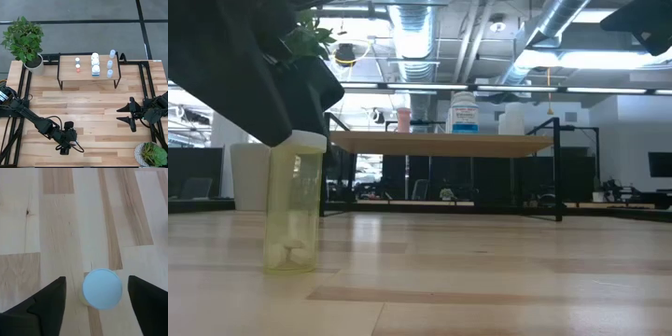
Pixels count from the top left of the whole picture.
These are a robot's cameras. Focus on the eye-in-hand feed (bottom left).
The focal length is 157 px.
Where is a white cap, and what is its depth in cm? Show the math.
Position in the image: (103, 290)
Edge pixels: (98, 309), (106, 268)
Apparent span = √((106 - 98)² + (309 - 268)²) = 42 px
Real span ≈ 2.6 cm
Distance from the camera = focal length · real span / apparent span = 157 · 2.6 / 42 = 9.7 cm
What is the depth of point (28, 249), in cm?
16.5
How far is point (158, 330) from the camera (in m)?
0.071
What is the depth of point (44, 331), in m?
0.065
